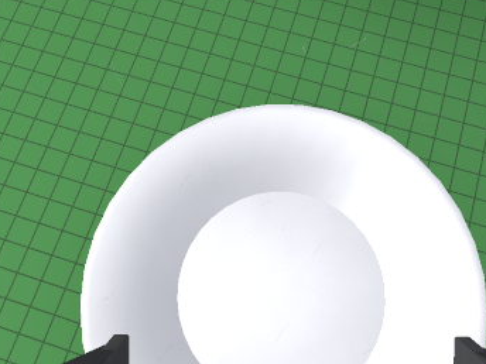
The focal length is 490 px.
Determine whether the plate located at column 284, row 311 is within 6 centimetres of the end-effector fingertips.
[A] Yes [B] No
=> A
